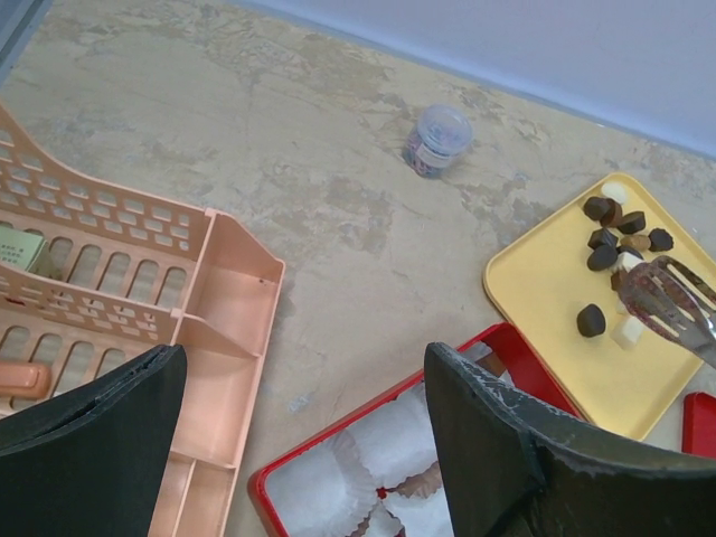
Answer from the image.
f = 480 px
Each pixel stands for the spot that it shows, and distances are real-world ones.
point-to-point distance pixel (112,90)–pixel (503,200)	0.435 m
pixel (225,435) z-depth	0.334 m
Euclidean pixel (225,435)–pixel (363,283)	0.189 m
